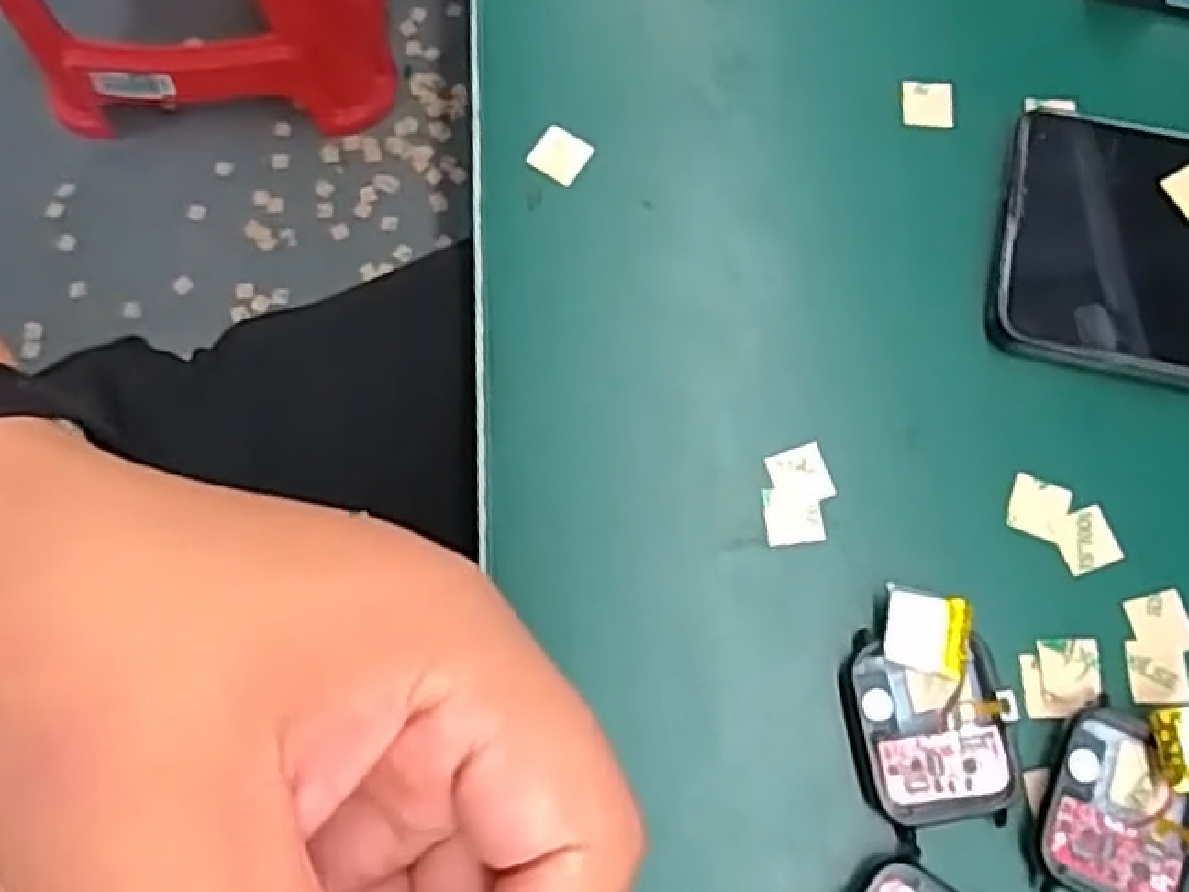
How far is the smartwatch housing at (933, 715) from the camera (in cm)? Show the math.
Endpoints: (900, 589), (954, 824)
Actual size ≈ 6.0 cm
Size in pixels = √((954 − 900)² + (824 − 589)²) = 241 px
Focal length ≈ 1110 px
Distance from the camera = focal length × actual size ÷ size in pixels = 1110 × 6.0 ÷ 241 = 27.6 cm
